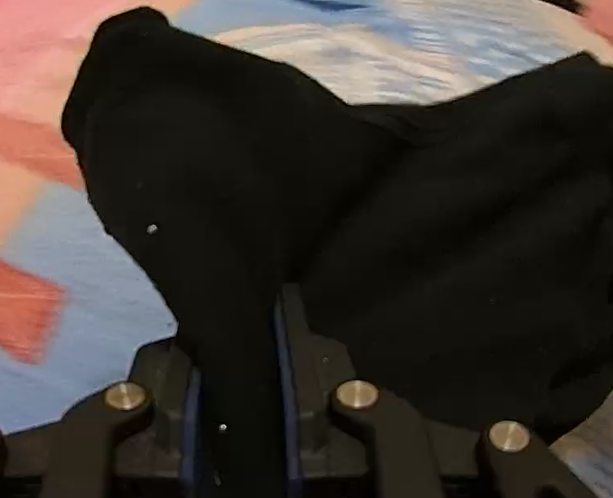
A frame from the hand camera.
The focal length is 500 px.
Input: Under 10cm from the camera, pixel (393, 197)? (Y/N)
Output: N
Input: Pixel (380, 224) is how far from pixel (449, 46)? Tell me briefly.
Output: Taking depth into account, pixel (449, 46) and pixel (380, 224) are 59.0cm apart.
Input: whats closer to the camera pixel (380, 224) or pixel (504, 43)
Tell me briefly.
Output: Weighing pixel (380, 224) against pixel (504, 43) for camera distance, the nearer is pixel (380, 224).
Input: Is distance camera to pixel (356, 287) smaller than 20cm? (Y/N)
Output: Y
